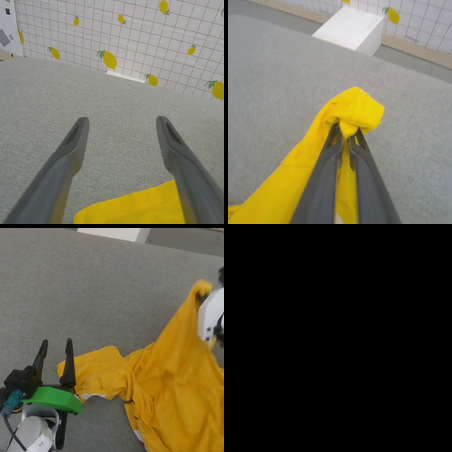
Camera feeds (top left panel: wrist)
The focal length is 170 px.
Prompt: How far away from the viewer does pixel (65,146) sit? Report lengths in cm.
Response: About 8 centimeters

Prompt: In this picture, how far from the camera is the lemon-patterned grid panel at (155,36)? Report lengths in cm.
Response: About 77 centimeters

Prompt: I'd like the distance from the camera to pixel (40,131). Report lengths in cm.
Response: About 23 centimeters

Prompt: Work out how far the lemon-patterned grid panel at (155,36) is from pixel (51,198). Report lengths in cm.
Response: About 84 centimeters

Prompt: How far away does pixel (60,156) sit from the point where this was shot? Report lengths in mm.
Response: About 76 millimeters

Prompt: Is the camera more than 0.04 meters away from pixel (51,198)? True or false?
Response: True

